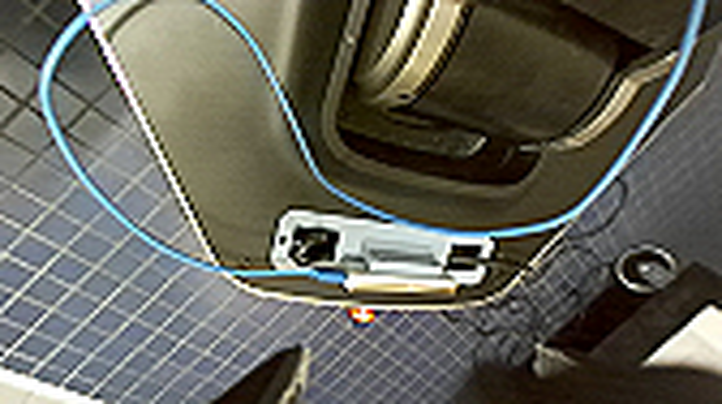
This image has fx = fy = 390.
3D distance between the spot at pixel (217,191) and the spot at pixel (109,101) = 14.4in
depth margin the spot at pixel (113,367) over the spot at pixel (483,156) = 12.2in
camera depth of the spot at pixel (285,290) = 12.7in
